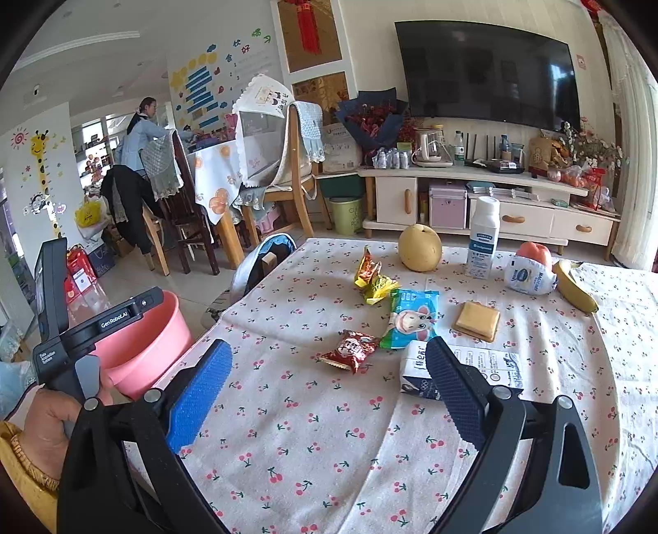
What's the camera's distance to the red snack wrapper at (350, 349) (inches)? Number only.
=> 10.6
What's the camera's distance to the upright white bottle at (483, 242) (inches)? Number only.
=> 13.7
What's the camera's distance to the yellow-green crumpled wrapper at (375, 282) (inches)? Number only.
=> 14.5
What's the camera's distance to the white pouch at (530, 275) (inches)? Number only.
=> 12.1
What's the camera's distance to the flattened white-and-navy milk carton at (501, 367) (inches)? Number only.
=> 7.9
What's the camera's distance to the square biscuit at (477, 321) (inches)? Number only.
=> 11.5
